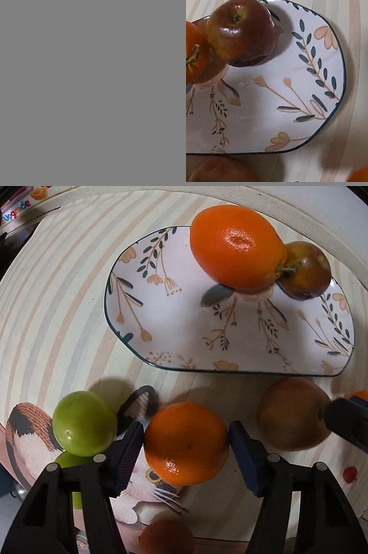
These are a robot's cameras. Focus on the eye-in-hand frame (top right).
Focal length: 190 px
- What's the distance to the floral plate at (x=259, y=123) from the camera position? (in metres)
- about 0.170 m
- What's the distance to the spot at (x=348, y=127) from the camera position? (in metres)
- about 0.162 m
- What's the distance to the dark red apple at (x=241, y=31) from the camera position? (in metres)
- about 0.144 m
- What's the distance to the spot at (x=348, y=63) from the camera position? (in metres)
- about 0.180 m
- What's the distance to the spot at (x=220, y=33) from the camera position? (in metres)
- about 0.147 m
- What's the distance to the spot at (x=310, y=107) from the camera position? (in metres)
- about 0.159 m
